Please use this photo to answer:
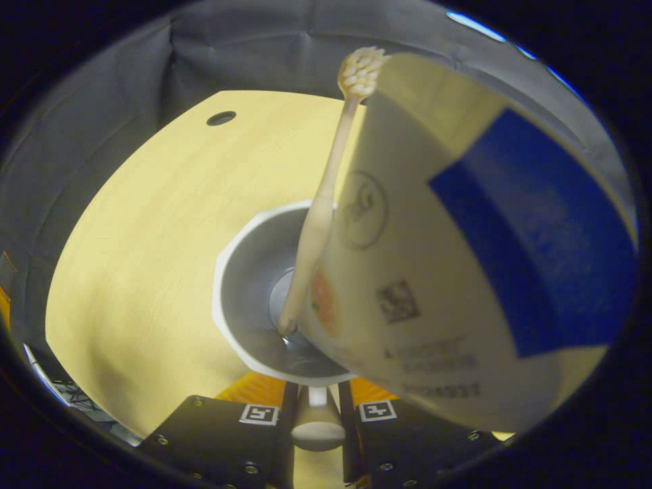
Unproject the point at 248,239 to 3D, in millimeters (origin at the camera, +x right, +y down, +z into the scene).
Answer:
(-33, -3, 89)

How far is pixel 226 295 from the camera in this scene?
79 millimetres

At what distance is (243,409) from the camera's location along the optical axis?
0.057 metres

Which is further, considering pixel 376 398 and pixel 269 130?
pixel 269 130

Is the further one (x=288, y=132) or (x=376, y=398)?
(x=288, y=132)

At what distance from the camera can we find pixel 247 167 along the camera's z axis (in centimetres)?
24.4

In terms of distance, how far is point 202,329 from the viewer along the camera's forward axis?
163mm

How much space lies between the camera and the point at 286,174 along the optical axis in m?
0.242

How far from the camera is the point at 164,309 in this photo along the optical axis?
0.543 feet

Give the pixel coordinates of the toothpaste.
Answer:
(456, 272)

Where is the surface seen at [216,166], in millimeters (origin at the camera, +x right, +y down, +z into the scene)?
(-141, -117, 243)

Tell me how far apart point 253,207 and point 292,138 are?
0.139 meters

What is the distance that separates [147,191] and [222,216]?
14.8 centimetres

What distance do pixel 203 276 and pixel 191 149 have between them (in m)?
0.232

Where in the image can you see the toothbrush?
(320,204)

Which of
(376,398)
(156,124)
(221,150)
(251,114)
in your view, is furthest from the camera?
(156,124)

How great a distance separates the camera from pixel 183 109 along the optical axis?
1.498 feet

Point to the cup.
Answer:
(249, 285)

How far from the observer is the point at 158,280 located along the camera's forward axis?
0.579 ft

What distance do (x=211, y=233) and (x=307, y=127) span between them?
224 mm
